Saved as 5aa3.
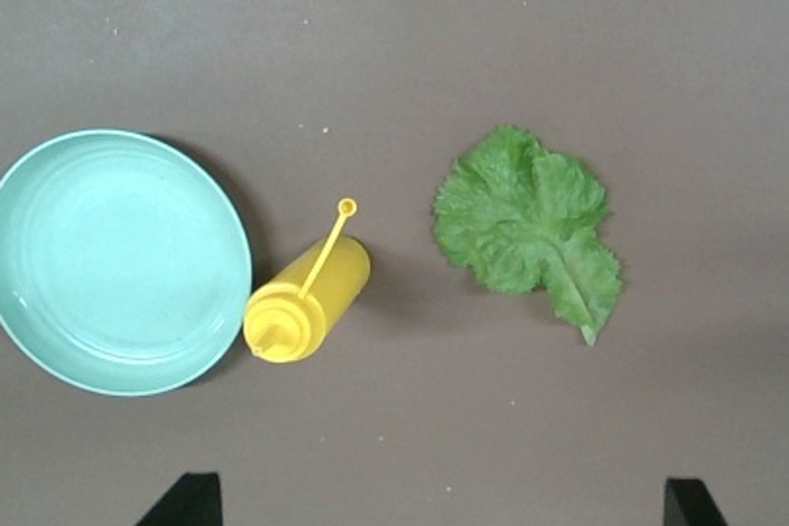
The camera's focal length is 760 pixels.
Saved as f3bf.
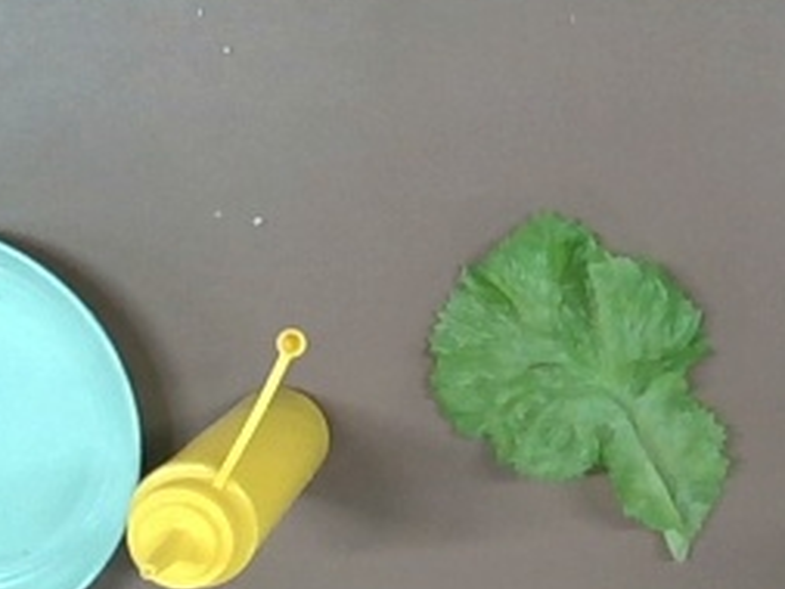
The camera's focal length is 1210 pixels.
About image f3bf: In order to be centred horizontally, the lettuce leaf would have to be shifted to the left.
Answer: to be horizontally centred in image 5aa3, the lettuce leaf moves left.
